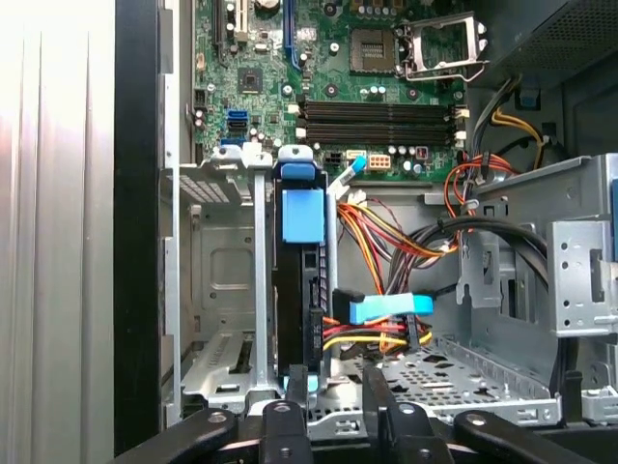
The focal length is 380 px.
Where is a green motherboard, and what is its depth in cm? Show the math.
Position in the image: (249, 74)
Edge pixels: (194, 90), (463, 90)
Span in pixels = 463 - 194 = 269 px
Physical span ~ 24.5 cm
Distance from the camera = focal length * physical span / span in pixels = 380 * 24.5 / 269 = 34.6 cm
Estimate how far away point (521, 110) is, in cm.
37.2
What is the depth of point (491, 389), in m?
0.237
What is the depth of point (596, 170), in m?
0.212
